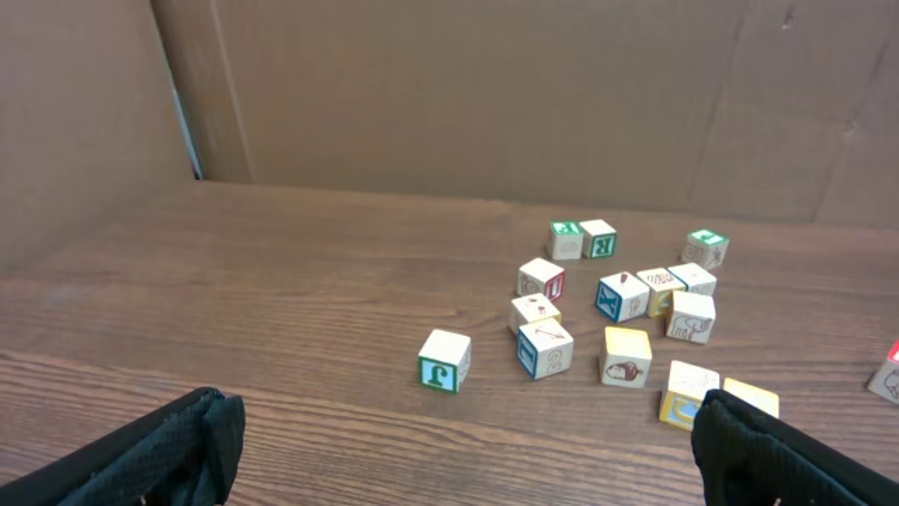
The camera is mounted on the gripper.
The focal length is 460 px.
**If you pull the green-faced cube near (600, 236) toward the centre of the photo, on which side of it are you, right or left?**
Left

**If a tool sits on the left side of the green-faced cube near (600, 236) in the camera's view and pushes it sideways, will the green-faced cube near (600, 236) move away from the gripper?**
Yes

**Leaving out the nearer of the green-faced cube near (600, 236) and the pale wooden cube near (625, 356) to the camera, is the green-faced cube near (600, 236) the one left?**
Yes

